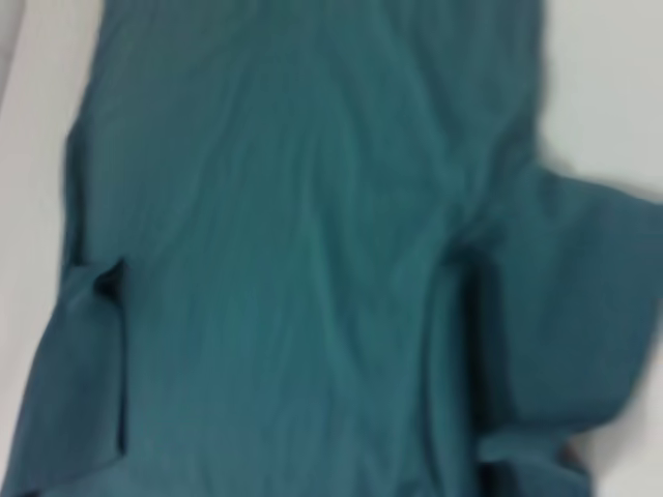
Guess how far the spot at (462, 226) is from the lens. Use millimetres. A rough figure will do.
320
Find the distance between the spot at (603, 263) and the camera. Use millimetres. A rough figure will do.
271
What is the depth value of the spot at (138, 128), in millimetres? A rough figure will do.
597
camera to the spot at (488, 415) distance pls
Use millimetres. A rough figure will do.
285
